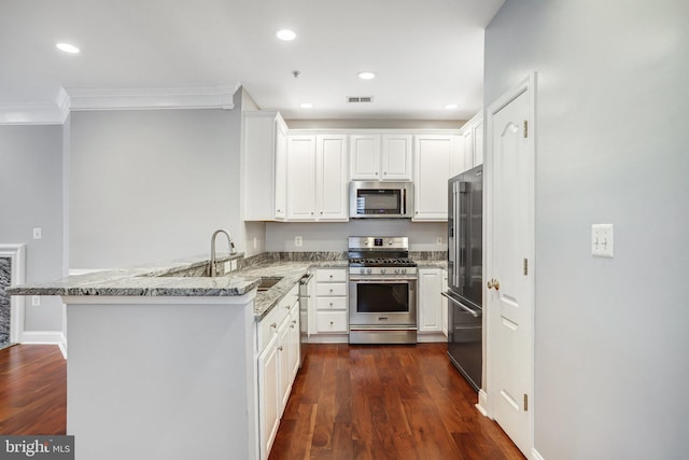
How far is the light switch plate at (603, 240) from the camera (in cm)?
127.1
